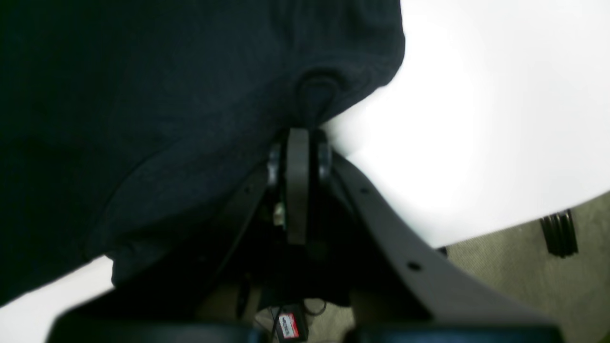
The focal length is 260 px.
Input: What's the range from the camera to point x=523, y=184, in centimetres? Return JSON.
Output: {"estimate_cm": 15.6}
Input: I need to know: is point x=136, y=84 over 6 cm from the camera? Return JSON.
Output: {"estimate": true}
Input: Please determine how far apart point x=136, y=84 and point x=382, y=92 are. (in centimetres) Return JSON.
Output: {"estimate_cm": 13.8}
